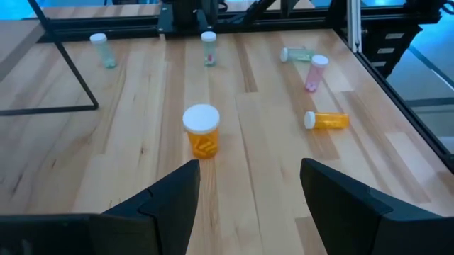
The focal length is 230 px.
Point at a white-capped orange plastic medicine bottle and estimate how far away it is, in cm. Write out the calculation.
Pixel: (317, 120)
Edges: (304, 120), (348, 120)
Size in pixels = 348 − 304 = 44 px
Physical size ≈ 6.7 cm
Depth = focal length × physical size / size in pixels = 230 × 6.7 / 44 = 35.0 cm
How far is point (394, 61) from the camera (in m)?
0.656
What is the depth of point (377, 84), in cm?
43.4
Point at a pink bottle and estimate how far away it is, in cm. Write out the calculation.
Pixel: (319, 62)
Edges: (307, 90), (322, 55)
Size in pixels = √((322 − 307)² + (90 − 55)²) = 38 px
Physical size ≈ 6.4 cm
Depth = focal length × physical size / size in pixels = 230 × 6.4 / 38 = 38.7 cm
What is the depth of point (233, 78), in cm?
43.9
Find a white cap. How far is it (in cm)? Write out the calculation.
Pixel: (201, 116)
Edges: (182, 119), (219, 119)
Size in pixels = 219 − 182 = 37 px
Physical size ≈ 4.5 cm
Depth = focal length × physical size / size in pixels = 230 × 4.5 / 37 = 28.0 cm
